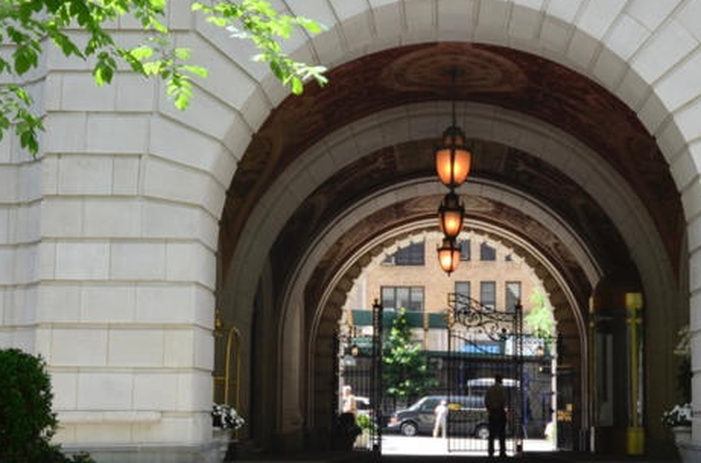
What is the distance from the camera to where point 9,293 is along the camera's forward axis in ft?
52.3

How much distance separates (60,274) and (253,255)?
706cm

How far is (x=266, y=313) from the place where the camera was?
1047 inches

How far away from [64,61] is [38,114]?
0.84m

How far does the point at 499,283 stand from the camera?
7719cm

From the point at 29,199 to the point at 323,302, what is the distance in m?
18.7

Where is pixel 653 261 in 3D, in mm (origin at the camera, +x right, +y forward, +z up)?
(5915, 22373, -592)

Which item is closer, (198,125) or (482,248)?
(198,125)

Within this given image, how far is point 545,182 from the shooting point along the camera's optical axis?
25942 millimetres

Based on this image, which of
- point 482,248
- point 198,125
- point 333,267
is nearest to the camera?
point 198,125

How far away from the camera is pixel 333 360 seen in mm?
34963

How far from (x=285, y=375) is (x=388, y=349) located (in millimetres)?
34324

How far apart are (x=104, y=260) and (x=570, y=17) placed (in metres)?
6.95

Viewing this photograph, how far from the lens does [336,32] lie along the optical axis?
15993mm

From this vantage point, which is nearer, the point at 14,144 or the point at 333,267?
the point at 14,144

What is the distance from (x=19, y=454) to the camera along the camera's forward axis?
6216 millimetres

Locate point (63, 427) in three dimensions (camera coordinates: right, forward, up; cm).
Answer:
(-360, 1496, -247)

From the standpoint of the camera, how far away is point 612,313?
25.1 meters

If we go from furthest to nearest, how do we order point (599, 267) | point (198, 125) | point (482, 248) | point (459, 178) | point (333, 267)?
point (482, 248), point (333, 267), point (599, 267), point (459, 178), point (198, 125)

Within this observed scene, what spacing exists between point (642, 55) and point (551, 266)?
19156mm

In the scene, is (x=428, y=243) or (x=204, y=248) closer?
(x=204, y=248)

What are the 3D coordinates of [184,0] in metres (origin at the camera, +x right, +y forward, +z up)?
(-2.20, 15.86, 3.09)

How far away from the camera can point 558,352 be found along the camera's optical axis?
32770 mm
